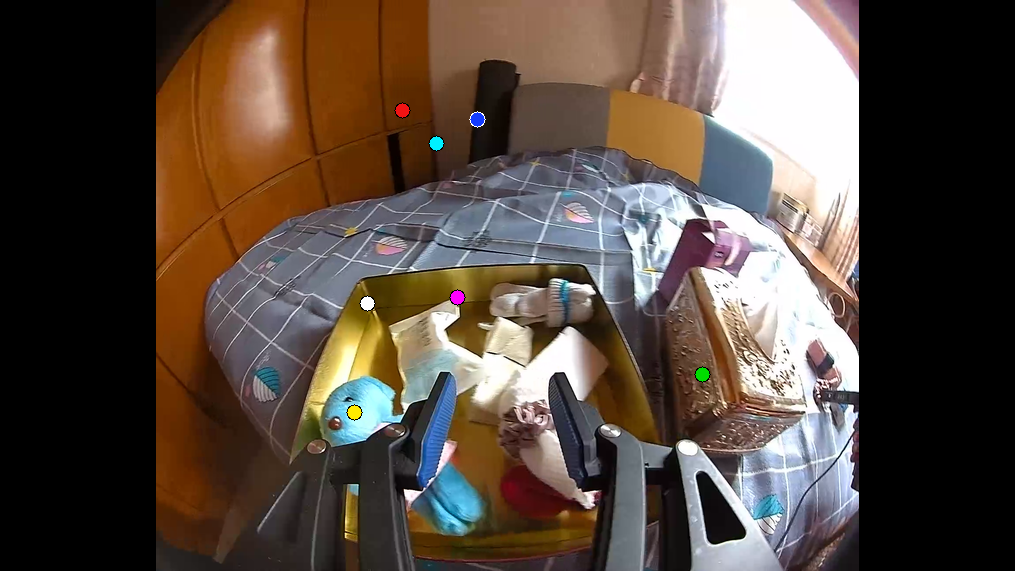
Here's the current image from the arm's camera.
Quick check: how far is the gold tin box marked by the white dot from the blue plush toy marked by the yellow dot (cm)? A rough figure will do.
18
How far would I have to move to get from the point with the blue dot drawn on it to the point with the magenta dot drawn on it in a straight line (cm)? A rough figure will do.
104
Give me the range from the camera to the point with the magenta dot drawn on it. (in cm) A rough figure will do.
33
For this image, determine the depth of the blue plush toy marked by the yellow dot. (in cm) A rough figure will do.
16
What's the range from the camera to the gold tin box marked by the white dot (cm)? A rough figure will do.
31
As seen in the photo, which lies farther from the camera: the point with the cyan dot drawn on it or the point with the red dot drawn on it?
point with the cyan dot drawn on it
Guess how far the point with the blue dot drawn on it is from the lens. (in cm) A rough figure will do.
98
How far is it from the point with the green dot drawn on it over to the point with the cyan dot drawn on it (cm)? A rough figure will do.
155
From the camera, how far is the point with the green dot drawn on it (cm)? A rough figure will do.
17
